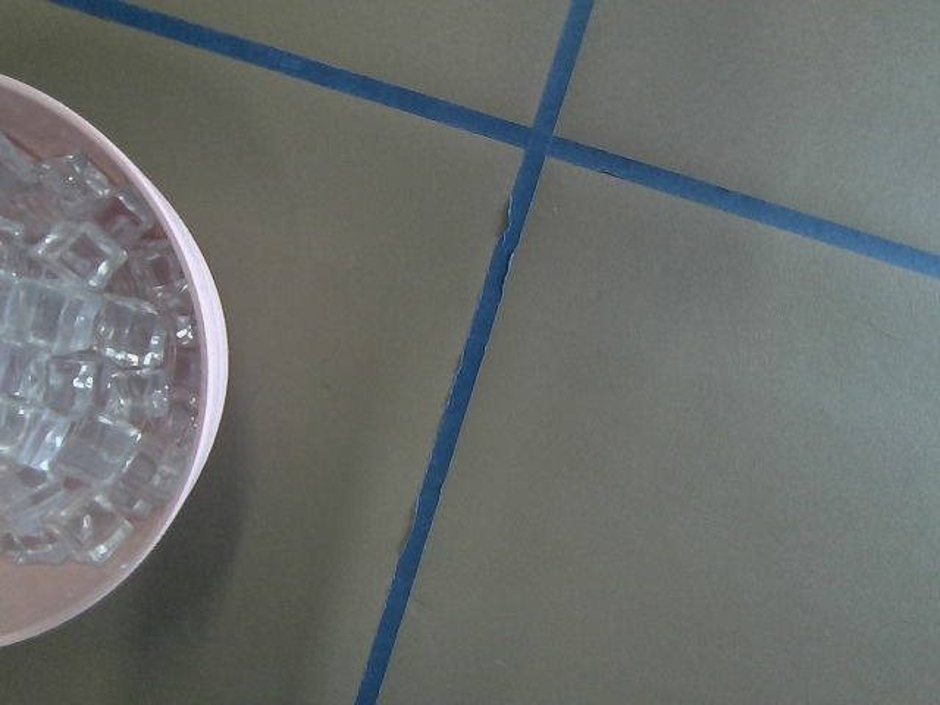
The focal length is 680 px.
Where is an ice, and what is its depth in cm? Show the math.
Location: (77, 250)
Edge pixels: (51, 230), (109, 278)
Size in the image = √((109 - 51)² + (278 - 230)²) = 75 px
True size ≈ 2.9 cm
Distance = focal length · true size / size in the image = 680 · 2.9 / 75 = 26.3 cm
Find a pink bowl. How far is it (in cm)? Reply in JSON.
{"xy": [40, 595], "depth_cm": 24.5}
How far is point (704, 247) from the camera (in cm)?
31.9
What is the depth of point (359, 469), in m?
0.324
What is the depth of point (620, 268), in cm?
32.0
